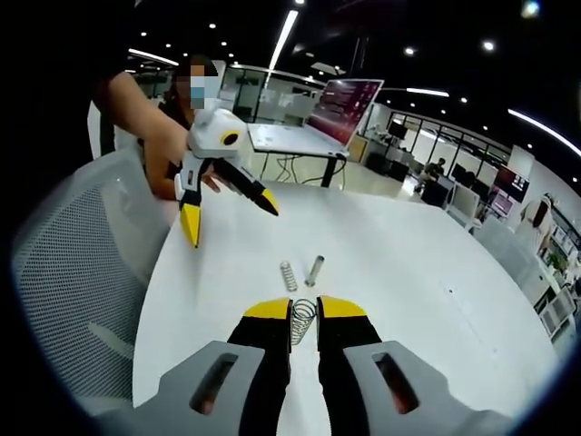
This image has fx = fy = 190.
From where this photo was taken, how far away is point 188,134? Approximately 9.1 inches.
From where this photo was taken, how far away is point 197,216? Approximately 7.9 inches.
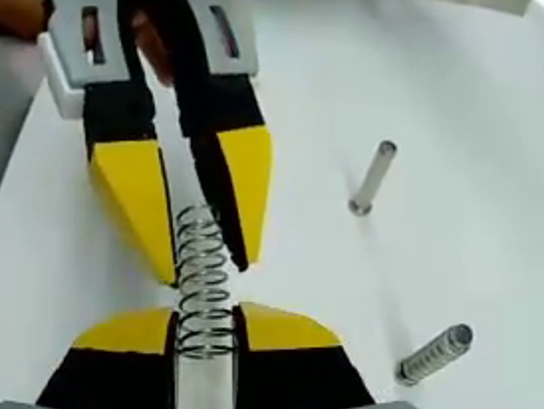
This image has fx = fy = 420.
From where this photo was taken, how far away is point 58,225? Approximately 9.4 inches.
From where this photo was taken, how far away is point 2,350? Approximately 7.2 inches.
